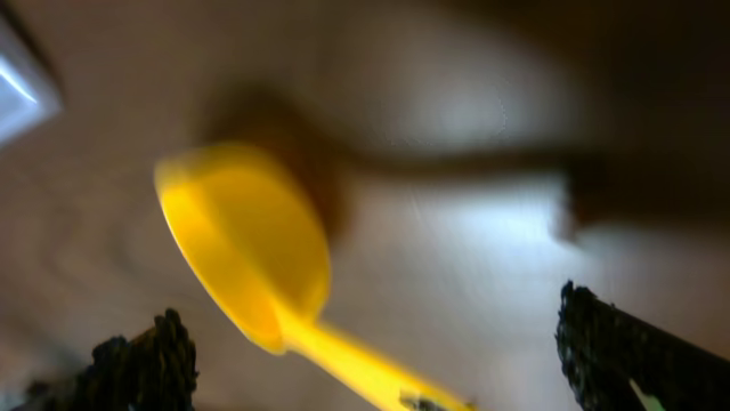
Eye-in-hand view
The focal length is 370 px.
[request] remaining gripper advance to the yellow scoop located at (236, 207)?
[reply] Roughly 0.038 metres.
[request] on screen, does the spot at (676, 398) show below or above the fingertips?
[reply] Below.
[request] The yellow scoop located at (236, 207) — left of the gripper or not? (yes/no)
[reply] Yes
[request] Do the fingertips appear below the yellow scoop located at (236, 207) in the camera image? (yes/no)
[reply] Yes.
